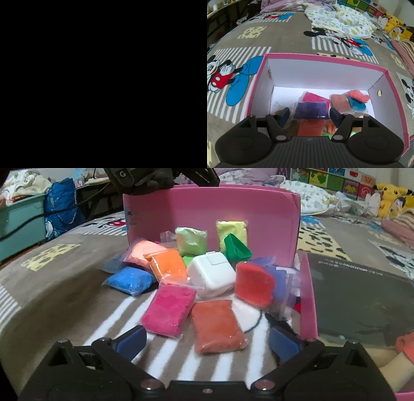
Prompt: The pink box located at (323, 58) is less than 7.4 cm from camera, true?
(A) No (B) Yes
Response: A

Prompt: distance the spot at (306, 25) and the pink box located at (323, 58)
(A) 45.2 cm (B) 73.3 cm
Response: A

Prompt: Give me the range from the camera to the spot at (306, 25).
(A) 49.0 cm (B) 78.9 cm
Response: A

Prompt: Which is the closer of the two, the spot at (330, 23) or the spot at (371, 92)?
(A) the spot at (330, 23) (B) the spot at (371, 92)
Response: B

